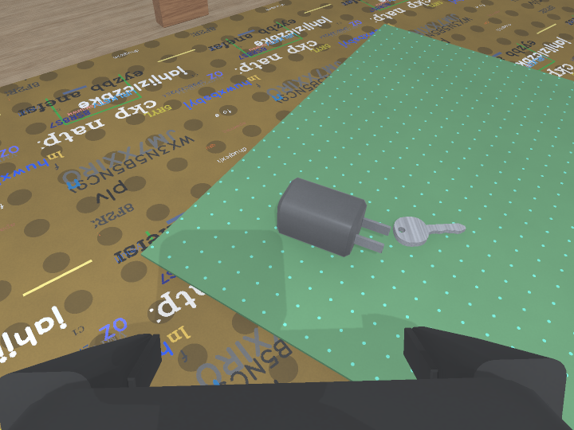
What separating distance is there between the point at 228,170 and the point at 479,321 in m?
0.167

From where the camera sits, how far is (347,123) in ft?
1.042

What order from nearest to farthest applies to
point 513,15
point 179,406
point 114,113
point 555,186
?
point 179,406, point 555,186, point 114,113, point 513,15

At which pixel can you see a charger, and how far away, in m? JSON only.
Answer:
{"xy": [326, 218], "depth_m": 0.224}

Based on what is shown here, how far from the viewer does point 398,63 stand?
37.5 centimetres

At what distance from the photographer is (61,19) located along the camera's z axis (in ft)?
7.439

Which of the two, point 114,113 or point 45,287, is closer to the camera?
point 45,287

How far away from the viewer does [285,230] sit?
0.789 feet

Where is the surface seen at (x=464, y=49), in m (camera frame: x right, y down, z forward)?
(0.156, -0.146, 0.394)

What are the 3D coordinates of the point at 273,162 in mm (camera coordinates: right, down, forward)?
(-8, -34, 288)

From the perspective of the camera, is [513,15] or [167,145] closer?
[167,145]

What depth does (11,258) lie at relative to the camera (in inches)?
9.21

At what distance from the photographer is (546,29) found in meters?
0.429

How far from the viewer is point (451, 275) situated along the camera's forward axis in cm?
23.5

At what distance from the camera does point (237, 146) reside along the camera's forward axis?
0.983 feet

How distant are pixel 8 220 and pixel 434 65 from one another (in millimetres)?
331

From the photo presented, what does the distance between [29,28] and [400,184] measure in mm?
2502

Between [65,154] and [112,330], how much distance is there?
13.5 centimetres

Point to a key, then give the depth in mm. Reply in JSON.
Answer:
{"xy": [421, 230], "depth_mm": 250}
